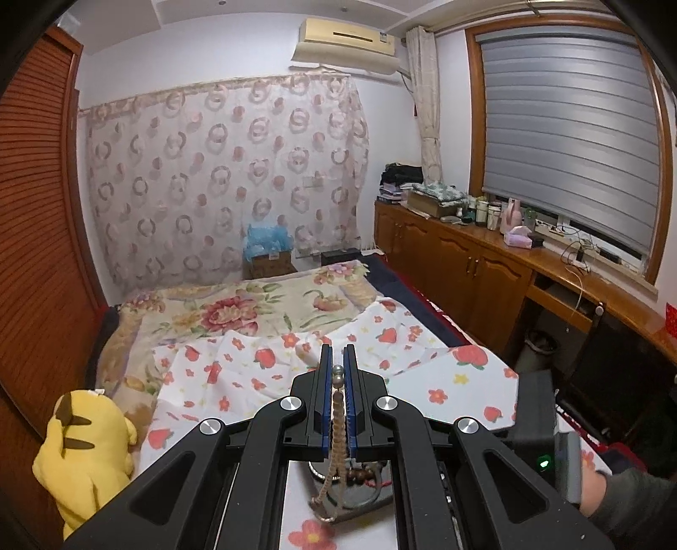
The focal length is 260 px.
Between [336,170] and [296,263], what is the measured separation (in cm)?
86.0

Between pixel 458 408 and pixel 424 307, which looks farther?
pixel 424 307

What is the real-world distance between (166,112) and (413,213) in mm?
2036

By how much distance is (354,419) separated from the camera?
0.07 metres

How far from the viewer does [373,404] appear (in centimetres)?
7.8

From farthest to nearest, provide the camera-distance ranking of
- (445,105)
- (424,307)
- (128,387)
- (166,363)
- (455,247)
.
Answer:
(445,105), (455,247), (424,307), (166,363), (128,387)

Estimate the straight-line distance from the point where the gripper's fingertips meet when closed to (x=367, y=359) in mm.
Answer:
744

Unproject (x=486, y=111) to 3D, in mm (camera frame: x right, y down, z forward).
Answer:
(1119, -1334, 1384)

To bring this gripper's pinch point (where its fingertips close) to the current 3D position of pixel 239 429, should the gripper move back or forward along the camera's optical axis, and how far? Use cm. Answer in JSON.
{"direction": "back", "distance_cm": 6.0}

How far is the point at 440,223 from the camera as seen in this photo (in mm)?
1611

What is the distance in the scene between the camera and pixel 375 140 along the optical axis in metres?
2.00

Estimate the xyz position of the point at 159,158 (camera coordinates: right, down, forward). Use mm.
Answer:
(-1302, -946, 1387)

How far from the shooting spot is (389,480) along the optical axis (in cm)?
26.6

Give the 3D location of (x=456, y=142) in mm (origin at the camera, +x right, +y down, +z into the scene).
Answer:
(954, -1174, 1704)

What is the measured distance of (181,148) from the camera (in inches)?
56.56

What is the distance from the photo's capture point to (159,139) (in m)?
1.32

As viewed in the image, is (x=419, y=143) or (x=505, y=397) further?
(x=419, y=143)

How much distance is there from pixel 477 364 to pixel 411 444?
48.4cm

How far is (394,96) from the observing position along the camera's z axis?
1.85 meters

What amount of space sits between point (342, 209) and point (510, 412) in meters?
2.02

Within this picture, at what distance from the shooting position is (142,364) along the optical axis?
71.7 centimetres

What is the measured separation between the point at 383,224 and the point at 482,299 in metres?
1.18

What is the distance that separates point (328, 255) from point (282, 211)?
1.779ft

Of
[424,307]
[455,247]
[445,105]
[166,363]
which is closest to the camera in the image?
[166,363]

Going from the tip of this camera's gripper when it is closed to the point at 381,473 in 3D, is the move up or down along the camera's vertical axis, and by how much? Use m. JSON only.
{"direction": "down", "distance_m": 0.208}

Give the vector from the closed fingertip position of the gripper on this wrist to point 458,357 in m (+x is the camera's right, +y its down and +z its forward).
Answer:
(0.244, 0.106, 0.346)

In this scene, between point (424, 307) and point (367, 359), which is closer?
point (367, 359)
